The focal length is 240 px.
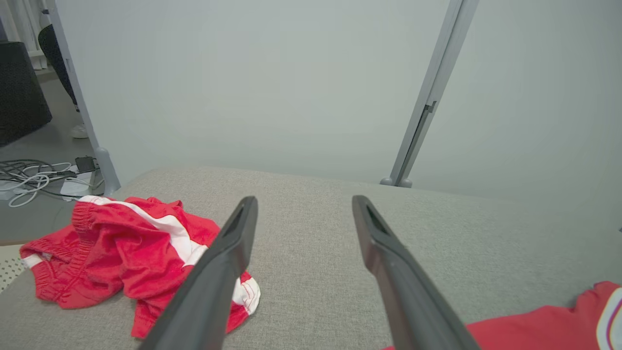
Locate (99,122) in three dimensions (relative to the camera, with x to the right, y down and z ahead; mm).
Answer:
(-657, -149, 730)

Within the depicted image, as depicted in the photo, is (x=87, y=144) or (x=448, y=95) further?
(x=87, y=144)

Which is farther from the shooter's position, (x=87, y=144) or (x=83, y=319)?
(x=87, y=144)

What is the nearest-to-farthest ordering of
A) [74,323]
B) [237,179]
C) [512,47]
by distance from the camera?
[74,323] → [237,179] → [512,47]

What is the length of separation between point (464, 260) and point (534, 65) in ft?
2.105

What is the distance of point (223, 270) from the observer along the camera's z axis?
70mm

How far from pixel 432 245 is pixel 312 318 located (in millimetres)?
212

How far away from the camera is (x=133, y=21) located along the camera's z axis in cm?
58.5

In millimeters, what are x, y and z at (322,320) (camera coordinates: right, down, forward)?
(12, 153, 243)

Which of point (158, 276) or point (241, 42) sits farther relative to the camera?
point (241, 42)

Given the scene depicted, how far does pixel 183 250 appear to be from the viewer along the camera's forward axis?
0.924ft

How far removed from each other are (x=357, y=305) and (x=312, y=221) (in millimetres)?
137

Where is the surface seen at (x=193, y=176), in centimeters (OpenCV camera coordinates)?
(-22.7, 1.3, 46.7)

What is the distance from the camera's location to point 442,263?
324 mm

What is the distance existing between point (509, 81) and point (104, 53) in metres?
1.118

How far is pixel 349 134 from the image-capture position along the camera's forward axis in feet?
2.417

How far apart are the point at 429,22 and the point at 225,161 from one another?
69.8 centimetres

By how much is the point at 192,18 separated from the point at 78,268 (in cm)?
59.0

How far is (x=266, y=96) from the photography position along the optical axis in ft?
2.240

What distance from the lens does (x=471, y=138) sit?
74.3 cm

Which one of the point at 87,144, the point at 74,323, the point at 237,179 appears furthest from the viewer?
the point at 87,144

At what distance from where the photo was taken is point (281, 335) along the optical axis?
229 mm

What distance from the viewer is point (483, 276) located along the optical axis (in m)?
0.311
